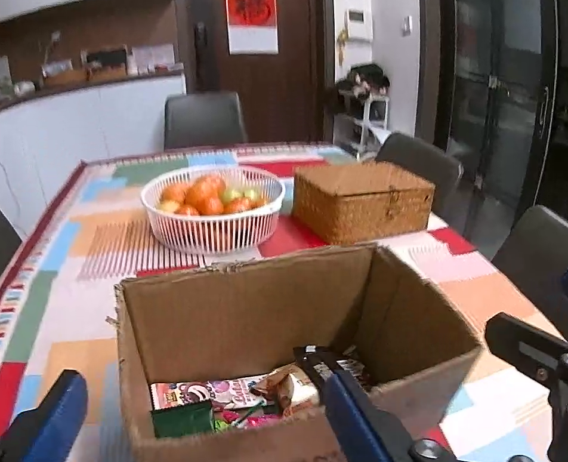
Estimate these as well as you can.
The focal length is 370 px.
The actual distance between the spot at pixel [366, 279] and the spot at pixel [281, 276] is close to 3.6 in.
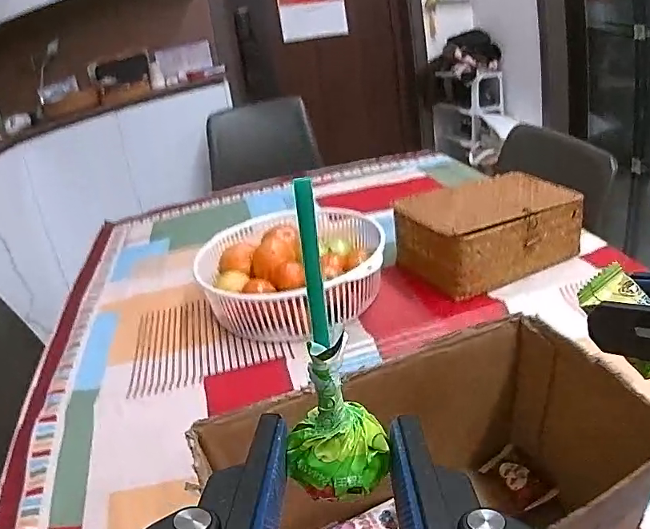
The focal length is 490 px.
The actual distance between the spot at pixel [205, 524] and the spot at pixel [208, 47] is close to 86.7 in.
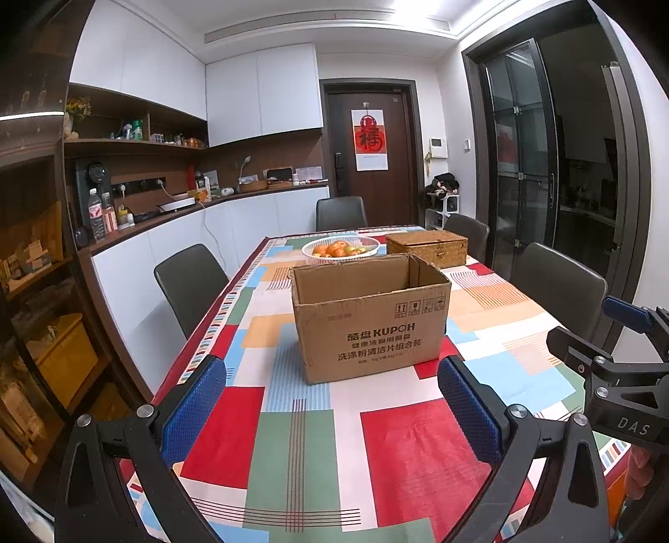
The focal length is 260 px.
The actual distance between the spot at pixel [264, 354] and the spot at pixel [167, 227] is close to 43.4 in.
